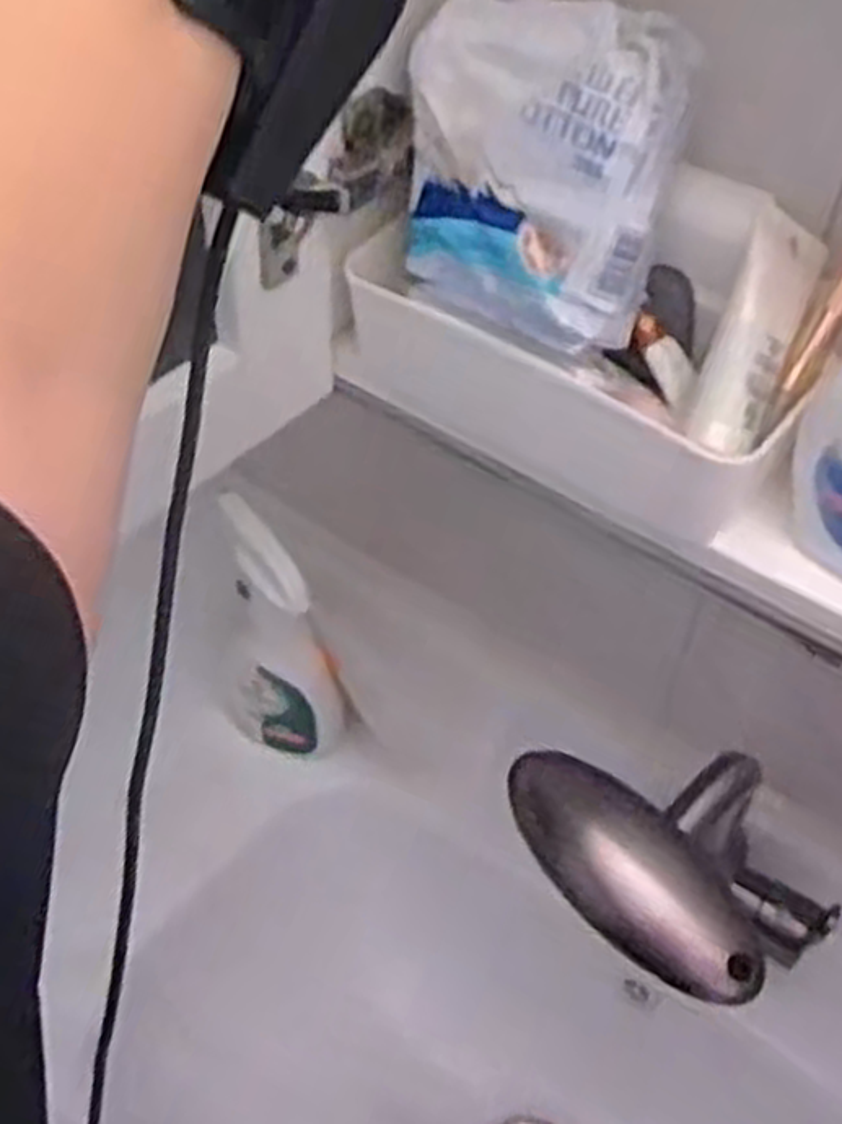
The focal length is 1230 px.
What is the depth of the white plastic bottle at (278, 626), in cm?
83.7
